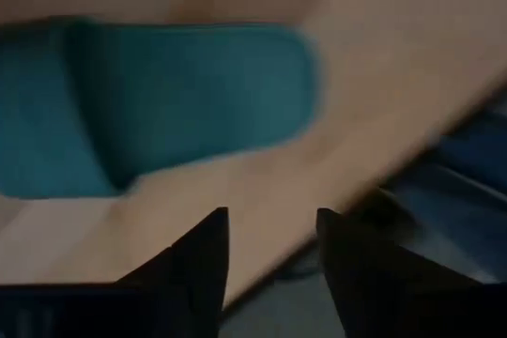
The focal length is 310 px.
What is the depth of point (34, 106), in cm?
13.9
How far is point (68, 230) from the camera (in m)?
0.228
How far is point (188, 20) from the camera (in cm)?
18.4
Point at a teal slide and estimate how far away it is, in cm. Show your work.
Position in the image: (88, 102)
Edge pixels: (130, 25), (130, 183)
Span in the image = 183 - 25 = 158 px
Actual span ~ 8.8 cm
Depth = focal length * actual span / span in the image = 310 * 8.8 / 158 = 17.3 cm
